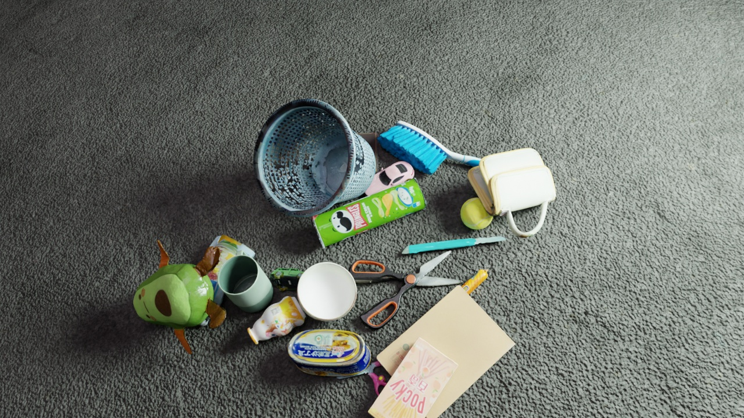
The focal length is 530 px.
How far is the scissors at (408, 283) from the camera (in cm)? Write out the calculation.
Edges: (351, 273), (451, 252)
Physical size across the line of sight: about 20.0 cm
Size in pixels = sqrt((451 - 351)^2 + (273 - 252)^2) = 102 px
Distance from the camera = focal length * physical size / size in pixels = 530 * 20.0 / 102 = 103.9 cm
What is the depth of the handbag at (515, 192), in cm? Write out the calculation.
Edges: (490, 154), (536, 233)
Physical size across the line of sight: about 18.1 cm
Size in pixels = sqrt((536 - 490)^2 + (233 - 154)^2) = 91 px
Distance from the camera = focal length * physical size / size in pixels = 530 * 18.1 / 91 = 105.4 cm
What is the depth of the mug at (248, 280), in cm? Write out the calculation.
Edges: (227, 260), (264, 309)
Physical size across the line of sight: about 12.1 cm
Size in pixels = sqrt((264 - 227)^2 + (309 - 260)^2) = 61 px
Distance from the camera = focal length * physical size / size in pixels = 530 * 12.1 / 61 = 105.1 cm
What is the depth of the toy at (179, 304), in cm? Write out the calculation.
Edges: (157, 240), (191, 353)
Physical size across the line of sight: about 22.6 cm
Size in pixels = sqrt((191 - 157)^2 + (353 - 240)^2) = 118 px
Distance from the camera = focal length * physical size / size in pixels = 530 * 22.6 / 118 = 101.5 cm
